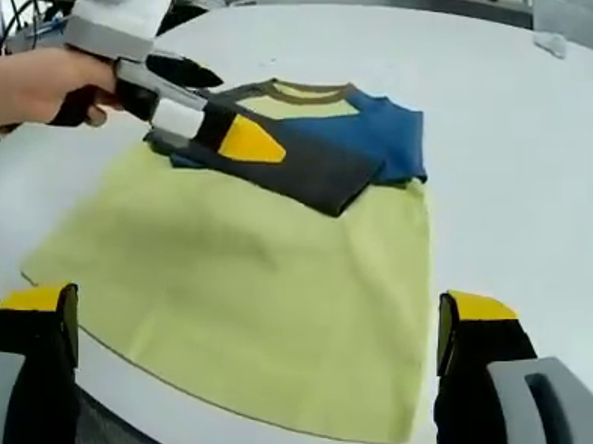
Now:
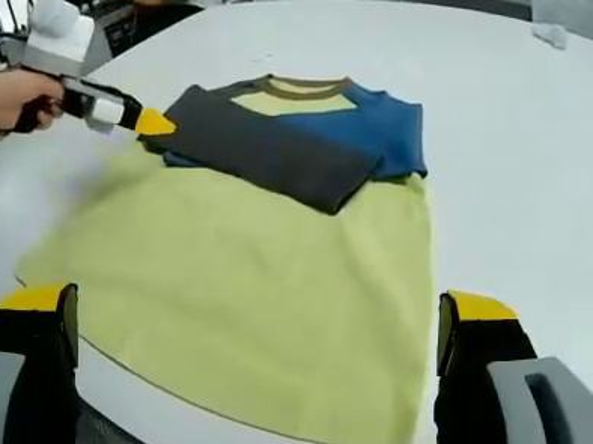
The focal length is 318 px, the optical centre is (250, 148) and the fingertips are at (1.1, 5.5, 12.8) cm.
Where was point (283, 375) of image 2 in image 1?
[286, 370]
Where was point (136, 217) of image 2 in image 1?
[142, 216]
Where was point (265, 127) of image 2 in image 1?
[271, 130]
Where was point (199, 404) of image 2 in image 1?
[202, 397]
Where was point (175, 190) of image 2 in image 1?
[181, 191]
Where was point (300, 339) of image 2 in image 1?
[303, 336]
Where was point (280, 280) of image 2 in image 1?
[284, 279]
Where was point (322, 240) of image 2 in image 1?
[325, 241]
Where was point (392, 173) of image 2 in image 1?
[393, 178]
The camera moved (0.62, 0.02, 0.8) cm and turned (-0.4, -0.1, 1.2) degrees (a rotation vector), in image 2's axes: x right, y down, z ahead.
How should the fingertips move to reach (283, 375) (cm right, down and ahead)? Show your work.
In image 1: (286, 370)
Lens distortion: too large to triangulate
Estimated depth ≈ 16.1 cm
Right of the camera ≈ 2.1 cm
Down from the camera ≈ 14.2 cm
Offset = (right, down, depth) - fingertips = (2.1, 14.2, 16.1) - (1.1, 5.5, 12.8) = (1.0, 8.7, 3.3) cm
If I closed now, would that point be between the fingertips? no
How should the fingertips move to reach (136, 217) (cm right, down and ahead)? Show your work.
In image 1: (142, 216)
Lens distortion: small
Corrected for the turn = (142, 216) rotated by (0.4, 0.1, -1.2) degrees = (144, 216)
Disparity in x = 144 - 136 = 8 px, too small to triangulate
Estimated depth ≈ 29.6 cm
Right of the camera ≈ -11.3 cm
Down from the camera ≈ 6.9 cm
Offset = (right, down, depth) - fingertips = (-11.3, 6.9, 29.6) - (1.1, 5.5, 12.8) = (-12.4, 1.4, 16.8) cm
If I closed now, would that point be between the fingertips? no
